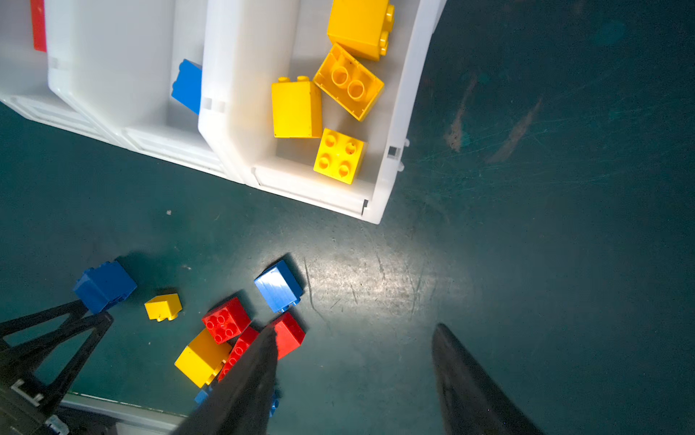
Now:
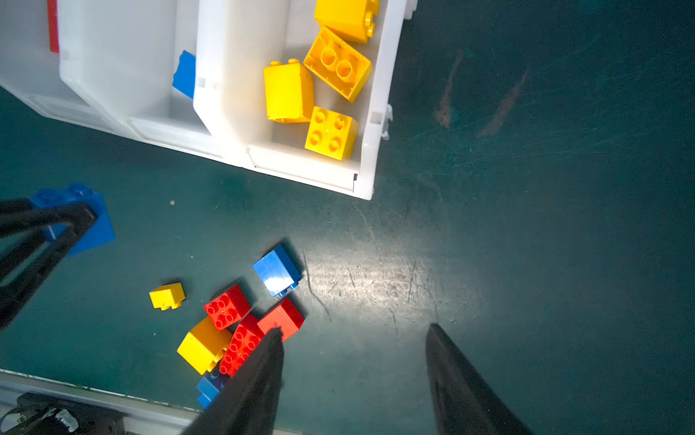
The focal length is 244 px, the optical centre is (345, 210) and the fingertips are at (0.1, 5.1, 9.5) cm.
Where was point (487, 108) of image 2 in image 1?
[499, 134]
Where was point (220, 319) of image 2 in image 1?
[220, 333]
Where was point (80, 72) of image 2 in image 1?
[72, 82]
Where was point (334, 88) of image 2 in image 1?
[344, 108]
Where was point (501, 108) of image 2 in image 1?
[512, 135]
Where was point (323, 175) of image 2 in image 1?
[332, 198]
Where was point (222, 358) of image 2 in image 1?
[221, 371]
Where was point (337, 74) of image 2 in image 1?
[348, 94]
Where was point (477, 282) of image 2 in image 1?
[479, 304]
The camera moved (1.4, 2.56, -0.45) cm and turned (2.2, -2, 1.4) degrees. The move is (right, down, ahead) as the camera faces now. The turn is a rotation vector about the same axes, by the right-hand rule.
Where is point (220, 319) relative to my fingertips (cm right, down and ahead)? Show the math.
In image 1: (220, 333)
Lens distortion: small
With the camera's turn undone = (220, 333) rotated by (-2.2, 2, -1.4) degrees = (231, 346)
Shift in y = 346 - 319 = 27 px
Pixels from centre = 346 - 210 = 136 px
Depth = (focal length * move down - pixels from centre * move ahead) / shift = (244 * 2.56 - 136 * (-0.45)) / 27 = (624.64 - (-61.2)) / 27 = 685.84 / 27 = 25.4 cm
Right of the camera ~ -13.1 cm
Down from the camera ~ 10.6 cm
Offset = (right, down, depth) - fingertips = (-13.1, 10.6, 25.4) - (0.1, 5.1, 9.5) = (-13.2, 5.5, 15.9) cm
Would closing now pinch that exact spot? no
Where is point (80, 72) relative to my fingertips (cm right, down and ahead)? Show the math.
In image 1: (72, 82)
Lens distortion: small
With the camera's turn undone = (72, 82) rotated by (-2.2, 2, -1.4) degrees = (92, 104)
Shift in y = 104 - 72 = 32 px
Pixels from centre = 104 - 210 = -106 px
Depth = (focal length * move down - pixels from centre * move ahead) / shift = (244 * 2.56 - (-106) * (-0.45)) / 32 = (624.64 - 47.7) / 32 = 576.94 / 32 = 18.0 cm
Right of the camera ~ -19.7 cm
Down from the camera ~ -9.5 cm
Offset = (right, down, depth) - fingertips = (-19.7, -9.5, 18.0) - (0.1, 5.1, 9.5) = (-19.8, -14.6, 8.5) cm
Would closing now pinch that exact spot? no
